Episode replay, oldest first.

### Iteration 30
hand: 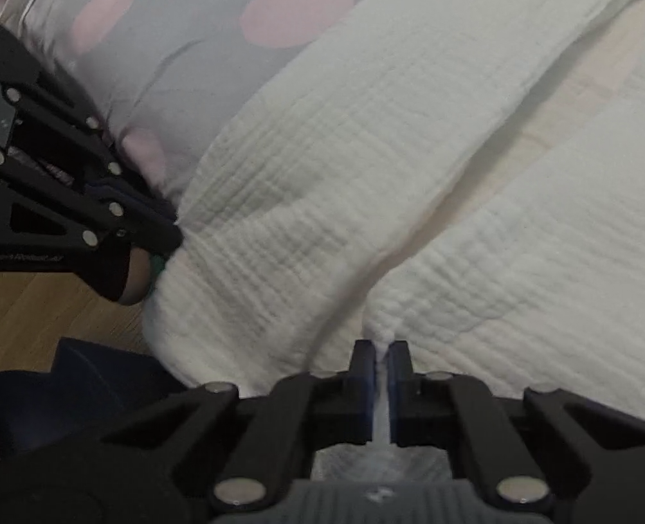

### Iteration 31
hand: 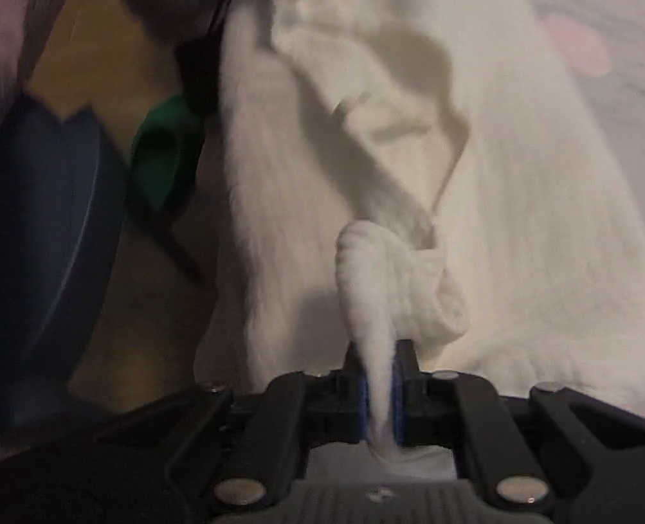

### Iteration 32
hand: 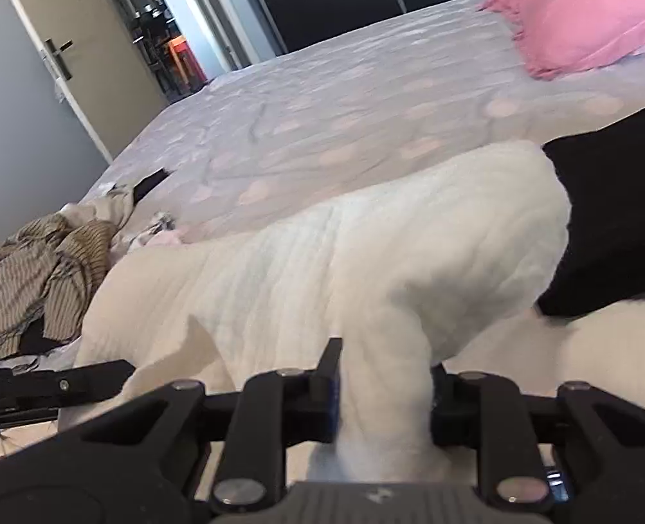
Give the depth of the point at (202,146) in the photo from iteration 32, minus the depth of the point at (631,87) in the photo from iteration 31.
38 inches
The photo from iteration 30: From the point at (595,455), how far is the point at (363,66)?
7 inches
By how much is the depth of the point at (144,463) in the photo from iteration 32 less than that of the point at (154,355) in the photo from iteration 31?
26 inches
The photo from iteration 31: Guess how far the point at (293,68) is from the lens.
9 inches
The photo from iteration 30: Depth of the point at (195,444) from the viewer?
3 inches
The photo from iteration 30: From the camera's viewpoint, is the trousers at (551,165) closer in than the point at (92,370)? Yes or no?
Yes
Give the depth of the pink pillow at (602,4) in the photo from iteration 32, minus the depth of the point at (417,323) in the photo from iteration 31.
22 inches
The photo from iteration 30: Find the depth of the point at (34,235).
6 inches
